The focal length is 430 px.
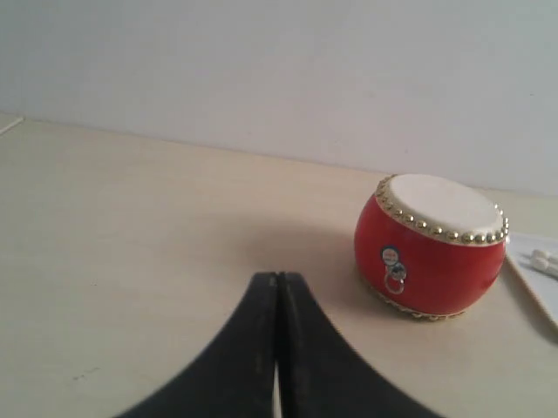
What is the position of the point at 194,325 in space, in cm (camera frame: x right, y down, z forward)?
(-7.0, 11.6, 36.6)

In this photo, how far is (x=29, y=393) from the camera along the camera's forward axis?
0.293m

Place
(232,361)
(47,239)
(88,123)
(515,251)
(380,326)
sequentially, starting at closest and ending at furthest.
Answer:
(232,361) → (380,326) → (47,239) → (515,251) → (88,123)

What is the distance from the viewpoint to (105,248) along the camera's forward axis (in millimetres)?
435

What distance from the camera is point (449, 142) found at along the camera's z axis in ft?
2.217

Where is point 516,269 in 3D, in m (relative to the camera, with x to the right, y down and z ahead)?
(0.277, 0.093, 0.502)

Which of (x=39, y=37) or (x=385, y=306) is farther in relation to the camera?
(x=39, y=37)

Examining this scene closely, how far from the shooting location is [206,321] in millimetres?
371

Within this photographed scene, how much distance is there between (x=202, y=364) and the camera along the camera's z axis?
0.073 metres

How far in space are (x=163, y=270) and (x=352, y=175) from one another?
1.187 feet

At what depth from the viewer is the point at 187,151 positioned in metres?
0.664

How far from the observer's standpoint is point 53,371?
0.310 metres

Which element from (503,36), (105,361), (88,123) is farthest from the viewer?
(88,123)

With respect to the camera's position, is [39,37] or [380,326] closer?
[380,326]

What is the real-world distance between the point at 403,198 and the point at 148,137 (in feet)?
1.441

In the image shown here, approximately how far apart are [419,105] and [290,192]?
23.8 centimetres

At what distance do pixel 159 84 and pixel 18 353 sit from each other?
421 mm

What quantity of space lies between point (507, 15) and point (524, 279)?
1.139ft

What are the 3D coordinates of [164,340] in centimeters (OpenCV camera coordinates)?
(-9.1, 12.2, 34.8)

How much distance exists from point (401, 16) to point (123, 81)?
1.324 ft

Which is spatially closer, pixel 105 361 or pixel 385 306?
pixel 105 361

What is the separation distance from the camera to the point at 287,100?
0.645 m

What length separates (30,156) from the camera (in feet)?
1.890
